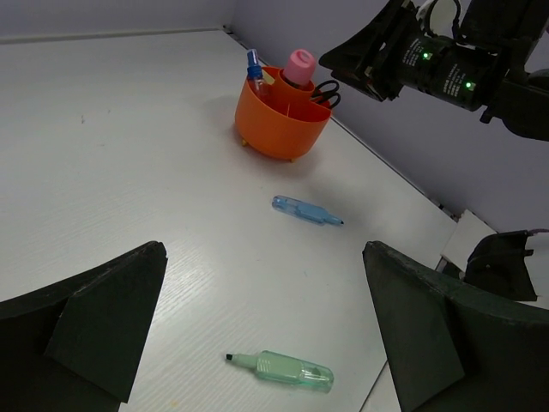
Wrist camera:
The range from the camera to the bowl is 19 inches.
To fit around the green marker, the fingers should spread 1 inch.
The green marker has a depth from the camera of 13 inches.
